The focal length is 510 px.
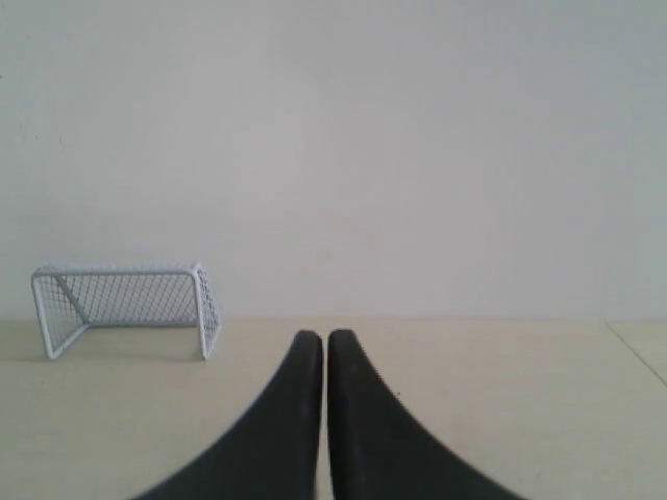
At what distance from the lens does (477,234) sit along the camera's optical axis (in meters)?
0.675

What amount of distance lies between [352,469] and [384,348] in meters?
0.605

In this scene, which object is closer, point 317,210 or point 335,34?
point 335,34

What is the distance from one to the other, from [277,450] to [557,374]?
60.8 cm

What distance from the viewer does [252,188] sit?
66.1 cm

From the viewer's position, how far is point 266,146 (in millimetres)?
641

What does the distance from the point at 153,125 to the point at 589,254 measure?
58.3 centimetres

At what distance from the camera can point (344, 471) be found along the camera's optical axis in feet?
0.215

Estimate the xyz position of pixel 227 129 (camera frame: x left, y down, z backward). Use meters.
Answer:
(0.128, -0.122, -0.635)

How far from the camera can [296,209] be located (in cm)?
67.0

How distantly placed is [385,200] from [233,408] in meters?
0.308

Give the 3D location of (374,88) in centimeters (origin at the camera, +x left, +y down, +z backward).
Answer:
(-5.2, -16.7, -61.3)

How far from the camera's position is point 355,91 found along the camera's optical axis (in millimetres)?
615

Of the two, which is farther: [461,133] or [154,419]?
[461,133]

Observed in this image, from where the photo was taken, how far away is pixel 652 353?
24.93 inches

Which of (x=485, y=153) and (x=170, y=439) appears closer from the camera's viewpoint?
(x=170, y=439)

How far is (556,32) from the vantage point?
23.11 inches

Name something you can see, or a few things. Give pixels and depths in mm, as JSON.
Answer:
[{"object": "goal", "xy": [126, 306], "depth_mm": 711}]
